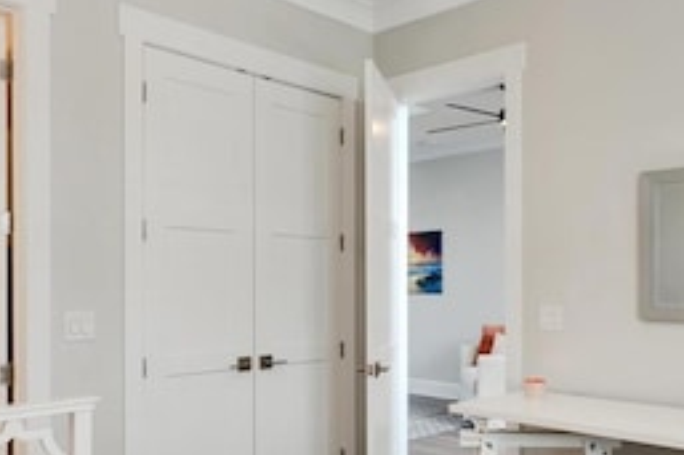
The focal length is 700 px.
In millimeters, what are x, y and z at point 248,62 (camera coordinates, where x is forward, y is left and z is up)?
(3475, 402, 746)

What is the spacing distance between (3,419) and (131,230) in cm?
103

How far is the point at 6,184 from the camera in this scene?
291cm

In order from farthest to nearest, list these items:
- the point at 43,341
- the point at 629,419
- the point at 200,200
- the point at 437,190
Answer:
1. the point at 437,190
2. the point at 200,200
3. the point at 43,341
4. the point at 629,419

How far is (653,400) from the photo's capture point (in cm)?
267

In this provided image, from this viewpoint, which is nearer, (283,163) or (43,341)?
(43,341)

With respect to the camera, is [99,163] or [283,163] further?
[283,163]

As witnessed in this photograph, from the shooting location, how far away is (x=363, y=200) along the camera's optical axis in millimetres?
3887

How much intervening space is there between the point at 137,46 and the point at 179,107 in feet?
0.94

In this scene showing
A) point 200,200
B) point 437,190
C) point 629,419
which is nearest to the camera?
point 629,419

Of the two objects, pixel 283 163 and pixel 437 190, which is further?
pixel 437 190

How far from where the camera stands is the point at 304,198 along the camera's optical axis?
12.0 feet

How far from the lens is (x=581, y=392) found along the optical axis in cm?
291

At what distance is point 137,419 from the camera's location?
2.98 metres

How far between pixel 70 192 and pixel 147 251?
1.23 ft

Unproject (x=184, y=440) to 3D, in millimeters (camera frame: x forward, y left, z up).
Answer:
(3125, 671, -958)

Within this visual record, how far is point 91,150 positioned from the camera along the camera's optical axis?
2.99m

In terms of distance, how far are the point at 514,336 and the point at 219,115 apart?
1700 mm

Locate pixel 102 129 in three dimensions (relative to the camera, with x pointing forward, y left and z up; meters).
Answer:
(3.02, 0.93, 0.37)

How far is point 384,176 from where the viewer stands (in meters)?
3.53

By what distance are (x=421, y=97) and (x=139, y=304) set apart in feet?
5.88

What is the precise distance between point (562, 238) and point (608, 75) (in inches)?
28.4

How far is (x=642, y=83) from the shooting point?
2.85m
